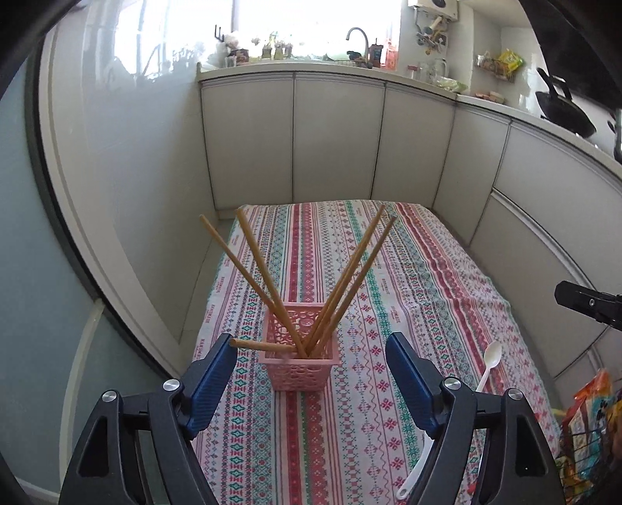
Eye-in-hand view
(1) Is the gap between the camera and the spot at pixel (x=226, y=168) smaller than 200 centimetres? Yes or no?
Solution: Yes.
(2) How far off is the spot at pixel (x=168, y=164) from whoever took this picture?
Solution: ~59.4 centimetres.
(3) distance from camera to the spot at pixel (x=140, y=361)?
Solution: ~30.2 centimetres.
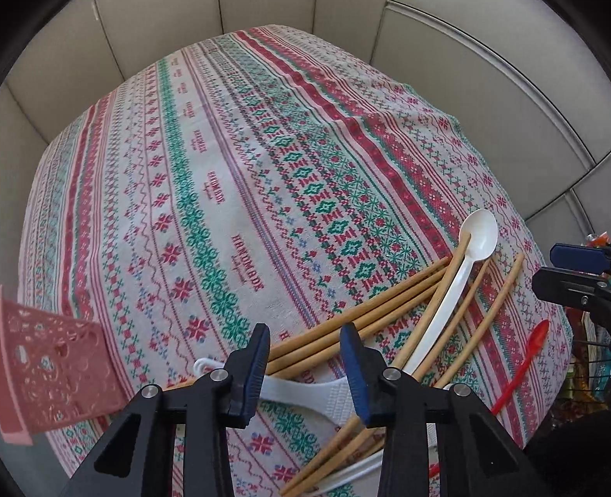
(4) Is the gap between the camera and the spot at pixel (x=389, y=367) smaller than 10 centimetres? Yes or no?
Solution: Yes.
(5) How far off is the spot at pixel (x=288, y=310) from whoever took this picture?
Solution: ~14.6 centimetres.
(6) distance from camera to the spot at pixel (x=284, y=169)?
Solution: ~18.4 centimetres.
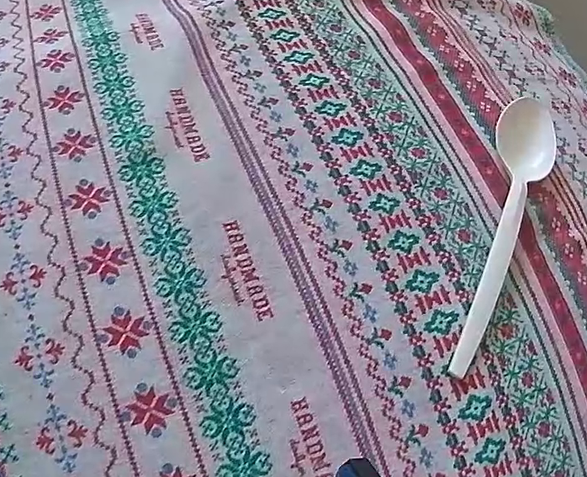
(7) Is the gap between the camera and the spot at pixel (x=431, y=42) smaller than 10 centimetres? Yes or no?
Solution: No.
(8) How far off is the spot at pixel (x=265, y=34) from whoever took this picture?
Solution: ~25.9 centimetres.
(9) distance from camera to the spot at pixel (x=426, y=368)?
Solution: ~19.0 centimetres.
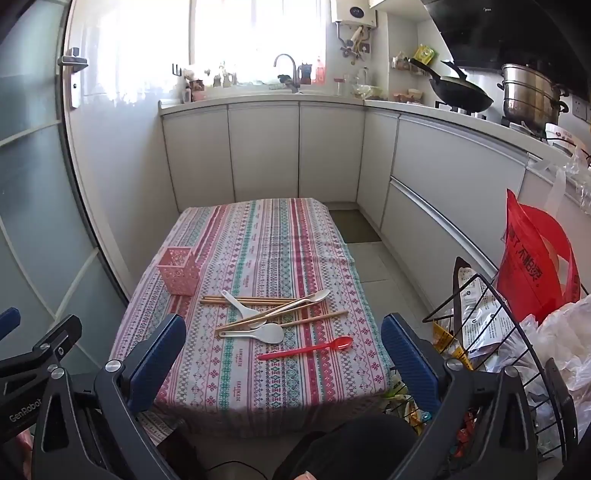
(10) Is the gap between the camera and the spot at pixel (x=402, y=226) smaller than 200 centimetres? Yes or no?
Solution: Yes.
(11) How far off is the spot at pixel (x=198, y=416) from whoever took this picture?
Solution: ~32.6 centimetres.
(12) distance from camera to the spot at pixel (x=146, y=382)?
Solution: ~6.6 centimetres.
